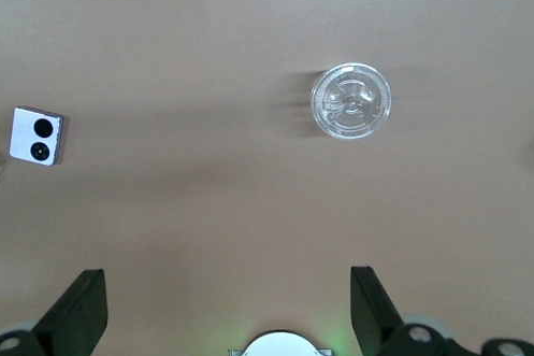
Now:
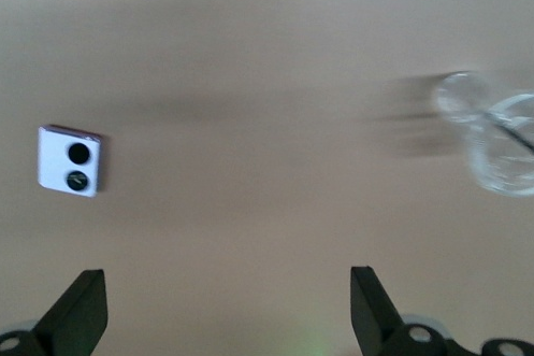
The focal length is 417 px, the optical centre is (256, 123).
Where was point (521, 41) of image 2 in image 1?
[370, 47]
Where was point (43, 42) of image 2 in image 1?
[25, 41]
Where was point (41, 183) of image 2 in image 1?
[11, 153]
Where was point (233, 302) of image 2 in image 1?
[163, 268]
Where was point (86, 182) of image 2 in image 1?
[47, 152]
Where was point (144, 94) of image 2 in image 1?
[97, 82]
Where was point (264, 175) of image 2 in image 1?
[187, 150]
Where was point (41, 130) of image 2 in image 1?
[15, 109]
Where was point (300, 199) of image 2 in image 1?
[215, 171]
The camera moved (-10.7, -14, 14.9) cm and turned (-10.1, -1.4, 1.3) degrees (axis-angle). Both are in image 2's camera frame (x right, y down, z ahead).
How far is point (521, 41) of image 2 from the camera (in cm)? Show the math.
Same point in image 1: (370, 47)
Lens distortion: small
With the camera's turn undone = (370, 47) rotated by (10.1, 1.4, -1.3) degrees = (384, -36)
Parallax in x = 384 - 521 = -137 px
Pixels from centre = 384 - 256 = 128 px
Depth = (focal length * move right - pixels from centre * move ahead) / parallax = (417 * (-10.7) - 128 * 14.9) / (-137) = (-4461.9 - 1907.2) / (-137) = -6369.1 / (-137) = 46.5 cm
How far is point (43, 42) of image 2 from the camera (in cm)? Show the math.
Same point in image 1: (25, 41)
Lens distortion: small
With the camera's turn undone = (25, 41) rotated by (10.1, 1.4, -1.3) degrees = (24, -32)
Parallax in y = -32 - 42 = -74 px
Pixels from centre = -32 - 123 = -155 px
Depth = (focal length * move down - pixels from centre * move ahead) / parallax = (417 * (-14) - (-155) * 14.9) / (-74) = (-5838 - (-2309.5)) / (-74) = -3528.5 / (-74) = 47.7 cm
